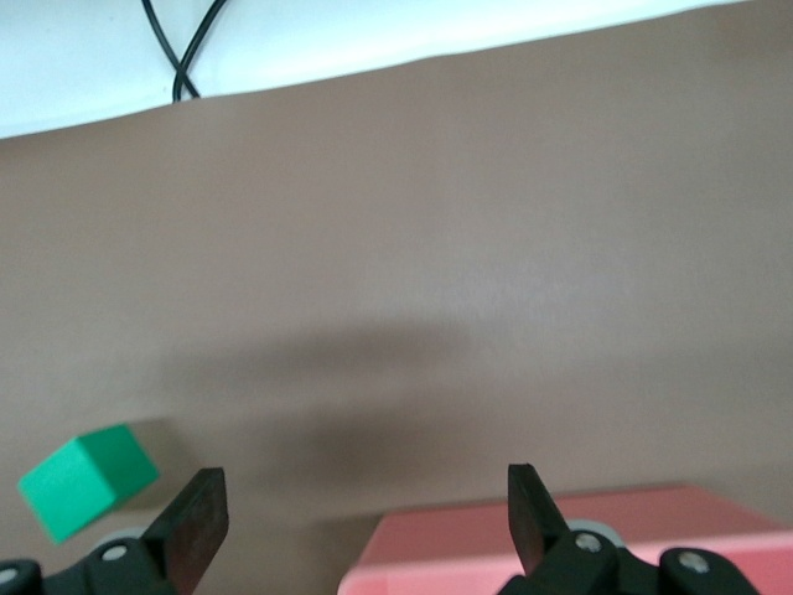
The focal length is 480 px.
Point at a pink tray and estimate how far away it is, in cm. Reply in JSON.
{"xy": [441, 550], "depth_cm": 25.6}
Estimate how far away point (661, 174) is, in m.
0.336
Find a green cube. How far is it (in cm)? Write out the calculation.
Pixel: (100, 467)
Opposite edges: (64, 445), (108, 511)
Span in pixels = sqrt((108 - 64)**2 + (511 - 445)**2) = 79 px
Actual span ~ 5.1 cm
Depth = focal length * actual span / span in pixels = 480 * 5.1 / 79 = 31.0 cm
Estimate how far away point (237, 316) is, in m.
0.353
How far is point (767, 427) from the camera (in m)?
0.321
